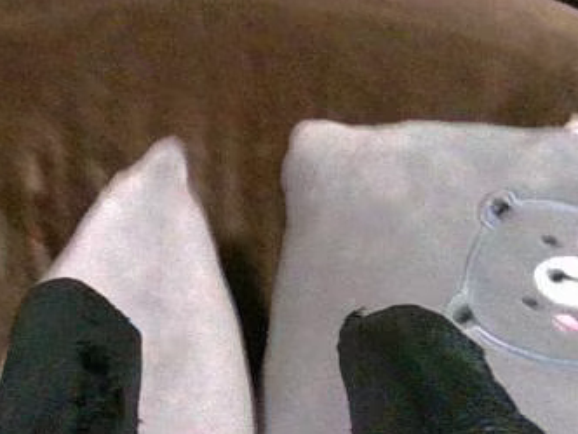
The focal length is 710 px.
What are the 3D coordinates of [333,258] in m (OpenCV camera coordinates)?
(0.022, 0.022, 0.372)

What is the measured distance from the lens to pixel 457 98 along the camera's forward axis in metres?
0.481

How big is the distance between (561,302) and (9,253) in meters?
0.365

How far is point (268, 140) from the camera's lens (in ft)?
1.609

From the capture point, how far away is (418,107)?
48.2 centimetres

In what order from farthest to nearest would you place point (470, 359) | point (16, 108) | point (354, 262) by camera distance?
1. point (16, 108)
2. point (354, 262)
3. point (470, 359)

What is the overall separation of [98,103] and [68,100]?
0.071ft

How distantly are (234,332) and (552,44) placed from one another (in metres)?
0.283

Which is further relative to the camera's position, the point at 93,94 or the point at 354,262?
the point at 93,94

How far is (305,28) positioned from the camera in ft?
1.658

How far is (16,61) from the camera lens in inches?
19.37

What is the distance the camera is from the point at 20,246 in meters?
0.495

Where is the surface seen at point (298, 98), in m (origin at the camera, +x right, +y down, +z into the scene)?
(0.005, -0.080, 0.490)

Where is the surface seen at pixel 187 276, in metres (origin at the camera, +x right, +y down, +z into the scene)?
(-0.063, 0.037, 0.431)

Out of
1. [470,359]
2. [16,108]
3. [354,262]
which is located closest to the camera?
[470,359]

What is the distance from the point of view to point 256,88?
492 millimetres

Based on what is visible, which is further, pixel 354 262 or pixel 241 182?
pixel 241 182

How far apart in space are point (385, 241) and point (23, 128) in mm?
279

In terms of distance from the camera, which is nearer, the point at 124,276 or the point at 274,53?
the point at 124,276

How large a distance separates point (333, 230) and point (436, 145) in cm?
7.3

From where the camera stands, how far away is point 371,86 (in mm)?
489

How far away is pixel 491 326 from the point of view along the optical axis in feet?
1.053

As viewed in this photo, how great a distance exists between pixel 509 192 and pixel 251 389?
0.594ft
